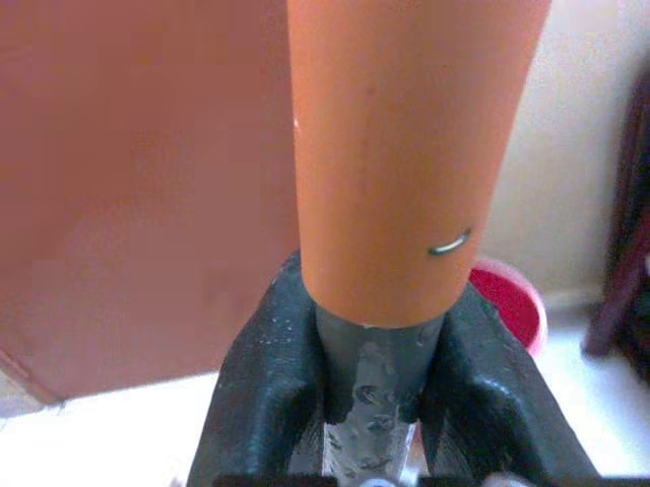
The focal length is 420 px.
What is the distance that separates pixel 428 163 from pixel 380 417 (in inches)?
1.78

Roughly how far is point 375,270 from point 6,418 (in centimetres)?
124.7

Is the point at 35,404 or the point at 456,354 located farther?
the point at 35,404

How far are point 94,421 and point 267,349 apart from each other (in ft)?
3.52

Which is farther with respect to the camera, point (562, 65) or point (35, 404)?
point (35, 404)

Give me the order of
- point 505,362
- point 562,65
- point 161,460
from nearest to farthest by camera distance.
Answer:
point 505,362, point 562,65, point 161,460

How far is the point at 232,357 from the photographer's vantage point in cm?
6.4

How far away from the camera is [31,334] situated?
2.833 feet

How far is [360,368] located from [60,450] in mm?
1092

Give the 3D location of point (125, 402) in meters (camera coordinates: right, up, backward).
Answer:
(-0.472, -0.362, -0.948)

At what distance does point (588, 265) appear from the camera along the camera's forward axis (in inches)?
35.37

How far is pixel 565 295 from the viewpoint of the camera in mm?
943

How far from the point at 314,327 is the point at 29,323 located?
1003 mm

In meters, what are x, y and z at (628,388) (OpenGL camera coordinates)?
(0.606, -0.289, -0.837)

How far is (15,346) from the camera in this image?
88.2 cm

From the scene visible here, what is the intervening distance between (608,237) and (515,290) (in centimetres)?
26.3

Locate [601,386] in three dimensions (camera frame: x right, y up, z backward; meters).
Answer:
(0.559, -0.288, -0.845)

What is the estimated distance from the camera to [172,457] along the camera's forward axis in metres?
0.84

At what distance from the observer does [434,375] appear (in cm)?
6.8

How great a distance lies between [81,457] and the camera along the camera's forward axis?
86.8 cm

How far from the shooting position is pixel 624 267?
2.569 feet

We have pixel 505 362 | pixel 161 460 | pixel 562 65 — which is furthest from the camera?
pixel 161 460

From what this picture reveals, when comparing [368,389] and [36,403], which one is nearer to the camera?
[368,389]
